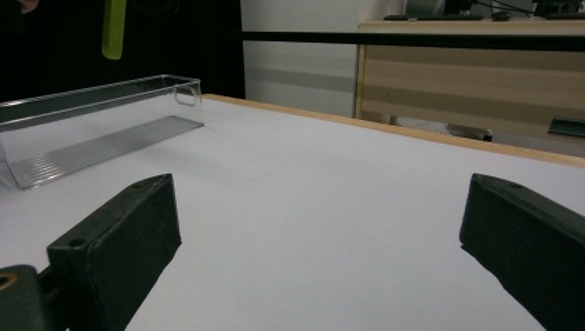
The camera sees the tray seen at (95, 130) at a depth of 36.5 centimetres.
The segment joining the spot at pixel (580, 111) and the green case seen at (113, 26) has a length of 148.9 centimetres.
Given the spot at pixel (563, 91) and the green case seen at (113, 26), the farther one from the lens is the spot at pixel (563, 91).
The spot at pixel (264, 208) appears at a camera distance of 28.0 centimetres.
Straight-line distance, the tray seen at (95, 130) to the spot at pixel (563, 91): 147.9 centimetres.
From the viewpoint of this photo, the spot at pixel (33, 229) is 26.1 centimetres away.
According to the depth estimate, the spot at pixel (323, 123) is 49.3 centimetres from the camera.
